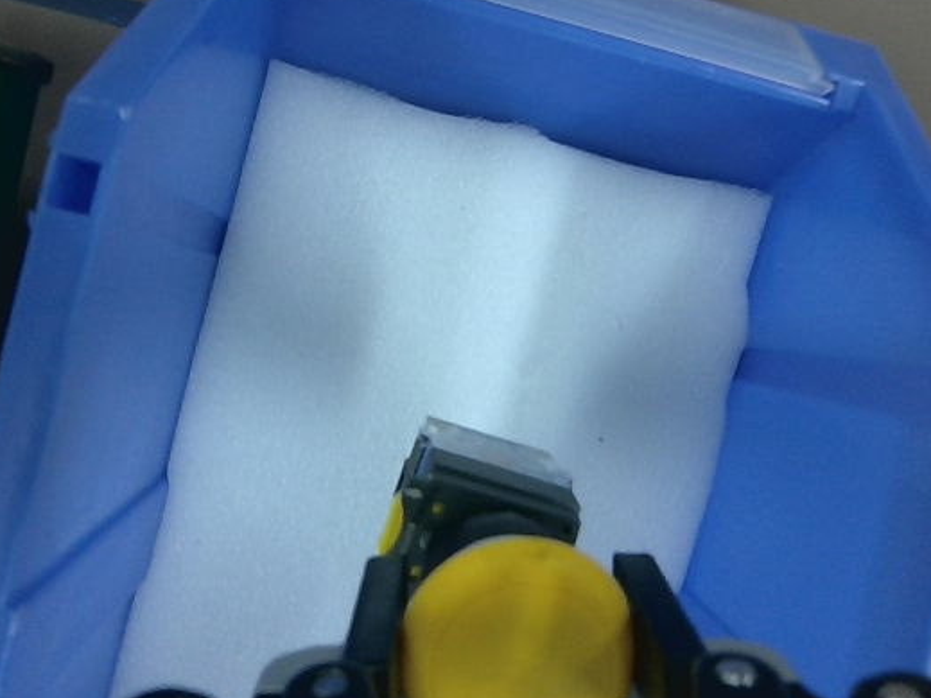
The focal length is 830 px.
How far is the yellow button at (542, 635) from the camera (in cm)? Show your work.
Actual size ≈ 3.6 cm
Edges: (402, 635), (630, 635)
Apparent size = 630 - 402 = 228 px
Depth = focal length · actual size / apparent size = 830 · 3.6 / 228 = 13.1 cm
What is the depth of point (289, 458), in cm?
26.4
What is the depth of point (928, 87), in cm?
31.6
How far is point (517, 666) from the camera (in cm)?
13.1
